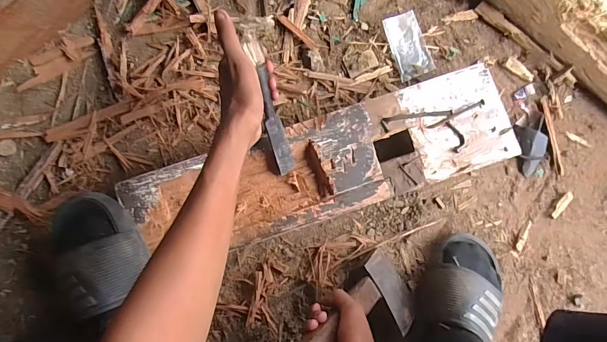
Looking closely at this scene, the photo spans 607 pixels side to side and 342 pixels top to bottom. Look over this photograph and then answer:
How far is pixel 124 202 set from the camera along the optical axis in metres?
0.491

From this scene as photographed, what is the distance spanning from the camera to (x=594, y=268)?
22.14 inches

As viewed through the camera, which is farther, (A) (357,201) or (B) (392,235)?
(B) (392,235)

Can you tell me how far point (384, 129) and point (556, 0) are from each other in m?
0.323

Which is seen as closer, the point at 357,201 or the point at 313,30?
the point at 357,201

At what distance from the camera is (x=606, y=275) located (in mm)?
562

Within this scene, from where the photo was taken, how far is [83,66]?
55.1 centimetres

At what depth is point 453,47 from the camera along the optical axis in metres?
0.586

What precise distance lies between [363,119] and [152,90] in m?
0.318

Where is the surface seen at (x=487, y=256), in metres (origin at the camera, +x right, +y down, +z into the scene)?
(0.270, 0.126, 0.539)

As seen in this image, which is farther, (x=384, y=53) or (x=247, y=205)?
(x=384, y=53)

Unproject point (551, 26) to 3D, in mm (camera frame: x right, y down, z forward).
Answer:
(371, -216, 556)

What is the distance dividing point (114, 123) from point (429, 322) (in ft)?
1.724

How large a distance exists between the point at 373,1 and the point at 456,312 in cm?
47.6

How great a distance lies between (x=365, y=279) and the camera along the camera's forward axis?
496mm

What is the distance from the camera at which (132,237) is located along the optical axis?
449 millimetres

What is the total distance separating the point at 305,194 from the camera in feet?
1.686

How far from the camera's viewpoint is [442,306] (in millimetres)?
490

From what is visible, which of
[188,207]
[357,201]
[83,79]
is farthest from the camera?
[83,79]

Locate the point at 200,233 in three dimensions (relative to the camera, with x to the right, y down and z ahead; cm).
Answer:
(-8.4, 5.1, 29.8)

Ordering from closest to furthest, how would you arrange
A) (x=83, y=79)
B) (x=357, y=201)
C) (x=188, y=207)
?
(x=188, y=207) < (x=357, y=201) < (x=83, y=79)

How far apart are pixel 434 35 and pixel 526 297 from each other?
0.427 meters

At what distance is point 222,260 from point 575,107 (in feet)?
1.940
